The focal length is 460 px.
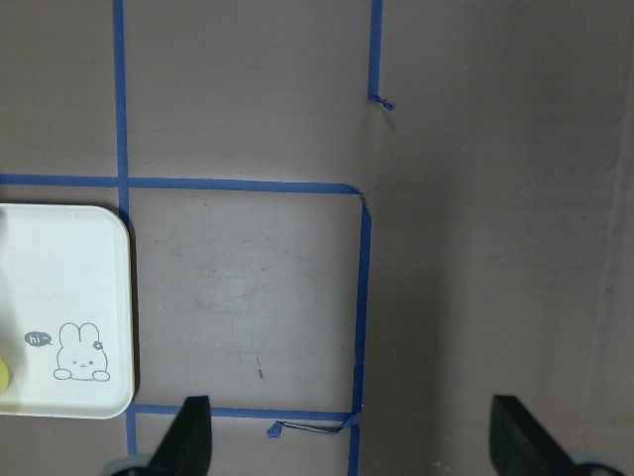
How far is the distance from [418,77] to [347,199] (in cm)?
13.1

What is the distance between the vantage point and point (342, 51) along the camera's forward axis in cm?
42.7

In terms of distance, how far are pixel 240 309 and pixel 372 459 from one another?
8.49 inches

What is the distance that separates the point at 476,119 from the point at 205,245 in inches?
11.41

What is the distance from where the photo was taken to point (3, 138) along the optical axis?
1.465ft

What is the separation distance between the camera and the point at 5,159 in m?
0.45

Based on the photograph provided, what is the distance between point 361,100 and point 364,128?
26 millimetres

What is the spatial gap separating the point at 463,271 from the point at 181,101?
0.32 metres

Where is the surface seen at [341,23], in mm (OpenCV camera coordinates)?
(20, -200, 424)

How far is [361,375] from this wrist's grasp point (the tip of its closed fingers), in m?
0.33

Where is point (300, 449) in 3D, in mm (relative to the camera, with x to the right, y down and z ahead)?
(-20, 225, 492)

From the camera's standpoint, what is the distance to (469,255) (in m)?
0.46

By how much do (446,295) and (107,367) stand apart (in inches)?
14.10

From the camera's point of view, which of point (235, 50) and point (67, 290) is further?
point (67, 290)

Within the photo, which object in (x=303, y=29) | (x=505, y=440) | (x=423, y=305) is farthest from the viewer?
(x=423, y=305)

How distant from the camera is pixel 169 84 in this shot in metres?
0.44

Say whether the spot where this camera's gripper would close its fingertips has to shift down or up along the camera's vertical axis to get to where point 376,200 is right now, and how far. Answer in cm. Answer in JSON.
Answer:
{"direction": "up", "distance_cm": 9.6}

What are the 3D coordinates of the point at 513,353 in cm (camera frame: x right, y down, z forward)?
(19.9, 11.6, 47.0)

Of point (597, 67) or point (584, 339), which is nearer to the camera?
point (597, 67)

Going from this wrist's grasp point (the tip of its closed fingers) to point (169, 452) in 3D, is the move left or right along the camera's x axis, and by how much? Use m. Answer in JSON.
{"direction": "left", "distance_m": 0.049}

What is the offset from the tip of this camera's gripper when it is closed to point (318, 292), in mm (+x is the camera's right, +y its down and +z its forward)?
(-13, -5, 304)

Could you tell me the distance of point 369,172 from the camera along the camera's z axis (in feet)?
1.46

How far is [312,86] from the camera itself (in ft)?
1.42

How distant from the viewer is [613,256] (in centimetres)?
45.3

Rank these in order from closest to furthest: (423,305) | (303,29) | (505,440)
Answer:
(505,440)
(303,29)
(423,305)

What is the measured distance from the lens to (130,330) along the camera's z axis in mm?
471
